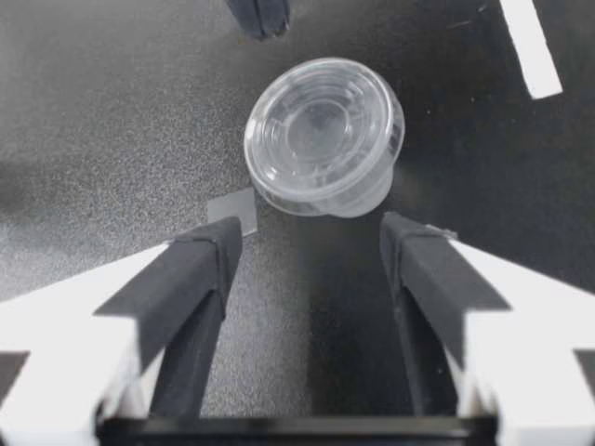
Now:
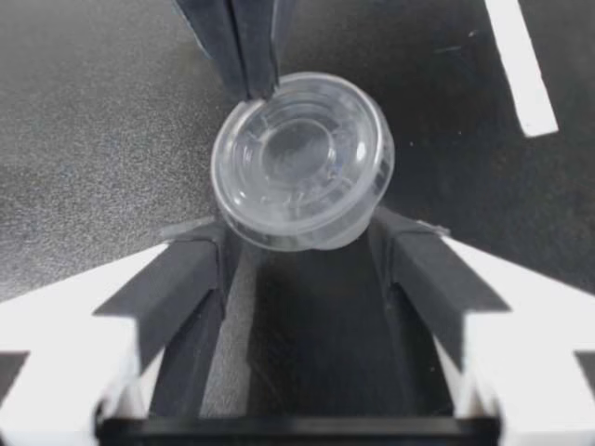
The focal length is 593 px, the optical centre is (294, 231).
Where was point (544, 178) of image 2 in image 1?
[550, 136]
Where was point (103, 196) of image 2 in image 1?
[155, 176]
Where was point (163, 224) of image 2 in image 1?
[208, 197]
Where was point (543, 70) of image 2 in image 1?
[548, 37]
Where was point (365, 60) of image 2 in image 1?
[384, 40]
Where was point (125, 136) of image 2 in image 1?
[172, 121]
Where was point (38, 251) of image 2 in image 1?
[101, 227]
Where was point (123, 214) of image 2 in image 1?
[173, 190]
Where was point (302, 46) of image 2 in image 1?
[326, 31]
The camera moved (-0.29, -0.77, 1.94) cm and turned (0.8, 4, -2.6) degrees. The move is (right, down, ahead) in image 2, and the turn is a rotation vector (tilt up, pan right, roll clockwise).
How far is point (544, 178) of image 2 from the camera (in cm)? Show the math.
In image 1: (550, 136)
Lens distortion: small
Without the rotation = (550, 136) rotated by (-0.8, -4, 2.6) degrees = (506, 157)
Parallax in x = 506 − 544 = -38 px
Pixels from centre = 506 − 294 = 212 px
Depth = (focal length × move right − pixels from centre × move ahead) / parallax = (593 × (-0.29) − 212 × 1.94) / (-38) = (-171.97 − 411.28) / (-38) = -583.25 / (-38) = 15.3 cm
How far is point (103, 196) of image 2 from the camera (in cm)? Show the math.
In image 1: (155, 176)
Lens distortion: small
Without the rotation = (155, 176) rotated by (-0.8, -4, 2.6) degrees = (113, 176)
Parallax in y = 176 − 196 = -20 px
Pixels from centre = 176 − 231 = -55 px
Depth = (focal length × move down − pixels from centre × move ahead) / parallax = (593 × (-0.77) − (-55) × 1.94) / (-20) = (-456.61 − (-106.7)) / (-20) = -349.91 / (-20) = 17.5 cm
